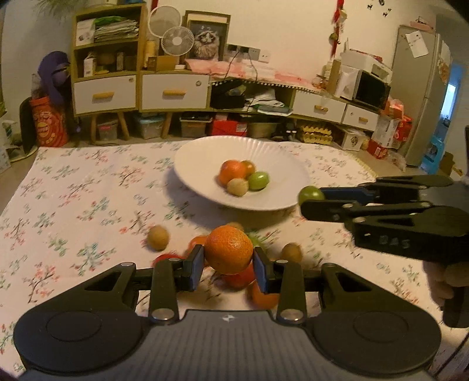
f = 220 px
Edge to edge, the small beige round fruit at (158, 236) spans 24 millimetres.
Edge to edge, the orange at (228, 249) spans 34 millimetres.
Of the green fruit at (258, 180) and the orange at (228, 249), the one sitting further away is the green fruit.
